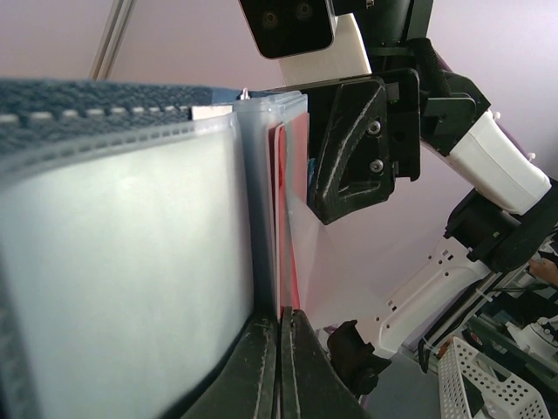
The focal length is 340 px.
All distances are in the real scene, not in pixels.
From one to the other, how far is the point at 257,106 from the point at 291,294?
0.05 metres

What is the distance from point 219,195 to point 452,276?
0.46m

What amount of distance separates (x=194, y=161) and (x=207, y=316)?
0.03 m

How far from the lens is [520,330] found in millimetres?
1204

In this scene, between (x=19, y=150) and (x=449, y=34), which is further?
(x=449, y=34)

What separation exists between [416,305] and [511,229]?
155 millimetres

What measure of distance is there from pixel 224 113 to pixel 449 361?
0.90 meters

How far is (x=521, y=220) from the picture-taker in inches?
15.83

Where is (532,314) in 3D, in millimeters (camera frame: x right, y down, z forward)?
(891, 374, 1176)

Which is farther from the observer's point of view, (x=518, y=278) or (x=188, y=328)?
(x=518, y=278)

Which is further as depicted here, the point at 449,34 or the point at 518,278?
the point at 518,278

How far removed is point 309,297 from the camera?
116 mm

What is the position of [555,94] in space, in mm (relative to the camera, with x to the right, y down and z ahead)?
(524, -210, 634)

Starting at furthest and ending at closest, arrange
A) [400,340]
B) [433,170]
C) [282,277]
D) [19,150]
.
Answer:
[433,170], [400,340], [282,277], [19,150]

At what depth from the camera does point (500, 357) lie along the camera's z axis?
1149mm

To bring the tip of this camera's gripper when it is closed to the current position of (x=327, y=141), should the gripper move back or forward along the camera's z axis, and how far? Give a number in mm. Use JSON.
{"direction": "forward", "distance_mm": 55}

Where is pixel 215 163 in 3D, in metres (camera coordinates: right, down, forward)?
(-0.013, -0.009, 0.073)

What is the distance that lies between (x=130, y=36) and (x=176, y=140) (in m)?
0.86

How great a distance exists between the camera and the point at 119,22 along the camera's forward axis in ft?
2.46

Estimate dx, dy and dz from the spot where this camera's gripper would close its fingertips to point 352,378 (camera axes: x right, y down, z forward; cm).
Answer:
(11.0, 21.3, 39.5)

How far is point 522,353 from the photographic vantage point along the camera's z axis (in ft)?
3.77

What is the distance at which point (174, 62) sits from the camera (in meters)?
0.77

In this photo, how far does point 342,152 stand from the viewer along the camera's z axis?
14.7 centimetres

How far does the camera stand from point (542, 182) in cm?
37.7

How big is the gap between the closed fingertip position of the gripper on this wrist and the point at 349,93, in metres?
0.12

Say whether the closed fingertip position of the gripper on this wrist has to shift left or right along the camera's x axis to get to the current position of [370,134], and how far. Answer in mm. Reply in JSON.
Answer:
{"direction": "right", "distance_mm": 48}

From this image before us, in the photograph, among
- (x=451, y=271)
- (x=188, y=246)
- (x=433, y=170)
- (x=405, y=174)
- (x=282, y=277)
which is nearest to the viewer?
(x=188, y=246)
